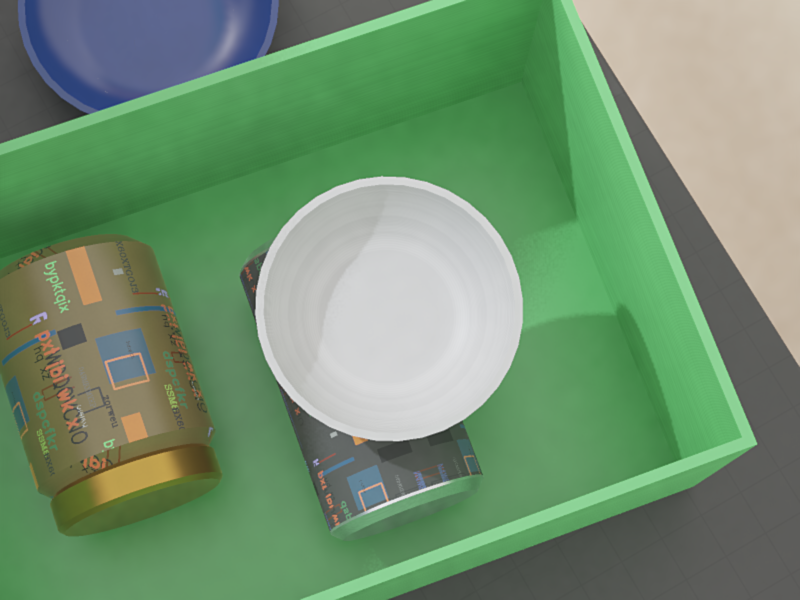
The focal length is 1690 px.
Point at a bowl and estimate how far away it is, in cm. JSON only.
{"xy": [389, 308], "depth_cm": 66.2}
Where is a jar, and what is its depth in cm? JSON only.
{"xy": [103, 384], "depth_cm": 65.0}
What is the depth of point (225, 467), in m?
0.718
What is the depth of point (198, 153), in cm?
70.0
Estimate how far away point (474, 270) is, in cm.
65.9
